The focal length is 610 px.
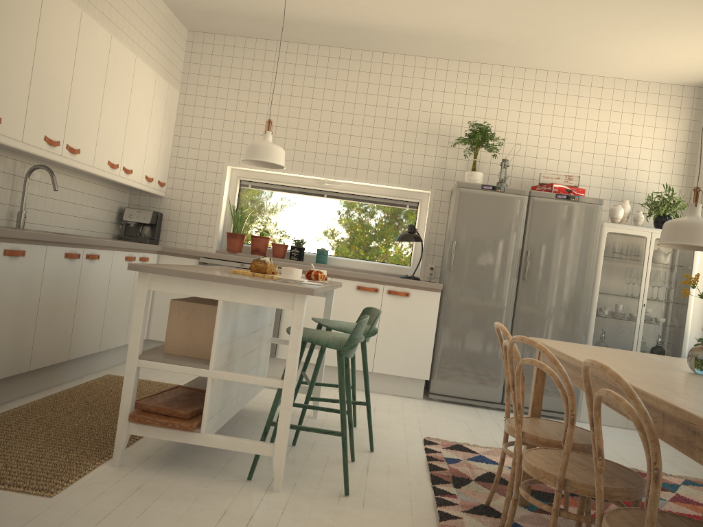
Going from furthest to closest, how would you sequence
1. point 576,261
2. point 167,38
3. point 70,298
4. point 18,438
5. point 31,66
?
point 167,38, point 576,261, point 70,298, point 31,66, point 18,438

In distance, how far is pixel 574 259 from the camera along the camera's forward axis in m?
4.75

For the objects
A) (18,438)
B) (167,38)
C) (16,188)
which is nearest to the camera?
(18,438)

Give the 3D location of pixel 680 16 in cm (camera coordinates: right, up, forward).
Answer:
(217, 160, 402)

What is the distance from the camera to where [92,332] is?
3.99 m

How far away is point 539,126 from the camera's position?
5.30 m

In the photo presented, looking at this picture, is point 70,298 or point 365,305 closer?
point 70,298

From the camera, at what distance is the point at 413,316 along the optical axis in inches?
189

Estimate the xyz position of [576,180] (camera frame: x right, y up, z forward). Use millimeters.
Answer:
(1785, 627, 4834)

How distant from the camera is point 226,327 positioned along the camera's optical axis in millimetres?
2704

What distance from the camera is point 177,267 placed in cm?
271

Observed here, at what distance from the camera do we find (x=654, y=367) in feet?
7.27

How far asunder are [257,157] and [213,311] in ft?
2.80

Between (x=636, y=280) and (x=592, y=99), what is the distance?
1.63 m

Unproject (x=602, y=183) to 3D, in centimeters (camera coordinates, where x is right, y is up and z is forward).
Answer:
(217, 65, 526)

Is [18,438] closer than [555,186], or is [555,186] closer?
[18,438]

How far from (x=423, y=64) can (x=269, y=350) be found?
118 inches

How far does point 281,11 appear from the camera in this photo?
481 centimetres

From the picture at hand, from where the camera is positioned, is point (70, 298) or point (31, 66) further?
point (70, 298)

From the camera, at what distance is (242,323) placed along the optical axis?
3006mm

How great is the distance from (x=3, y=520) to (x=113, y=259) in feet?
7.81

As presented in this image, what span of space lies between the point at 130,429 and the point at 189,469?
1.03ft

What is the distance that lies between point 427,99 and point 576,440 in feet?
12.1
